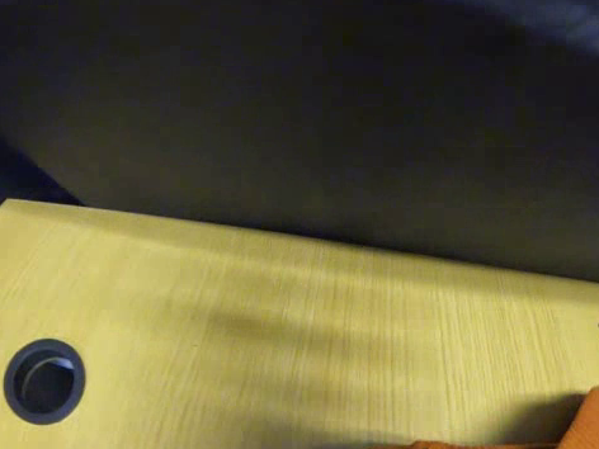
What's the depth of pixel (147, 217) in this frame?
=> 0.262 m.
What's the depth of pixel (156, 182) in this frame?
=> 0.233 m.
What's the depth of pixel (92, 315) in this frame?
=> 0.205 m.
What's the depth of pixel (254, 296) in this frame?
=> 0.216 m.
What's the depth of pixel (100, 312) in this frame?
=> 0.207 m.
